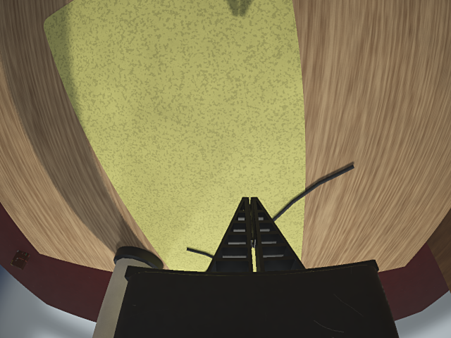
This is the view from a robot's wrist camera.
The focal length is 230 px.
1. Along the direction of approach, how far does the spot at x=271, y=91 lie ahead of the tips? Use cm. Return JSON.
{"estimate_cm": 10.7}
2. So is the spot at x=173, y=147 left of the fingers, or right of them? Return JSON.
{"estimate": "left"}
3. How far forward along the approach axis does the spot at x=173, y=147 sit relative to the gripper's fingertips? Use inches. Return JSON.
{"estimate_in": 4.3}
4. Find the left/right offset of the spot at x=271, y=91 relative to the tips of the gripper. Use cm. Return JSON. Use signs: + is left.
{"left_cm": -2.6}
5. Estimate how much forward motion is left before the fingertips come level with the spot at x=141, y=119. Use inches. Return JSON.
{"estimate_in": 4.3}
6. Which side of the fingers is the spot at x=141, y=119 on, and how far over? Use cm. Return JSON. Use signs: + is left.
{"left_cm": 9.6}
